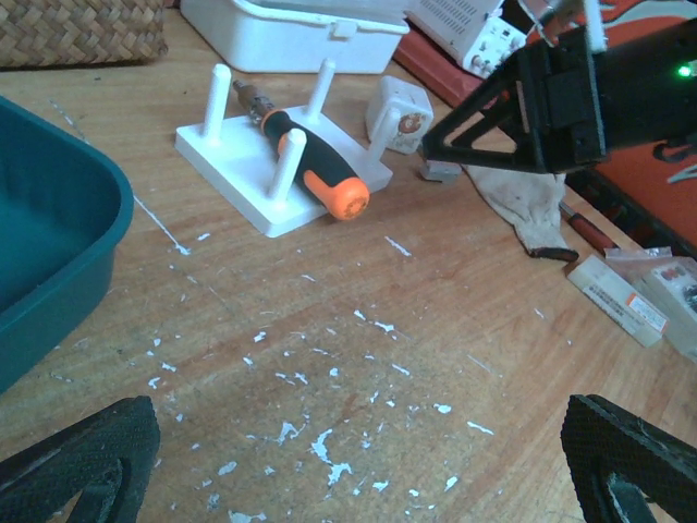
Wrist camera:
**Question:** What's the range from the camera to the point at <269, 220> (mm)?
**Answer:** Depth: 303 millimetres.

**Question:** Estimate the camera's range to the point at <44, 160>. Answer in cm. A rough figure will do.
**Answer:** It's 22 centimetres away.

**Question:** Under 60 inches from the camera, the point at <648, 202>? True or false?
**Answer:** True

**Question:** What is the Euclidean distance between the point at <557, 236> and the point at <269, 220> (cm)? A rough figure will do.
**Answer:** ~33 centimetres

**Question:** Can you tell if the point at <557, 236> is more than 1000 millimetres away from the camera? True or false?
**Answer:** False

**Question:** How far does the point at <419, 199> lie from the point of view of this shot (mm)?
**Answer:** About 427 millimetres.

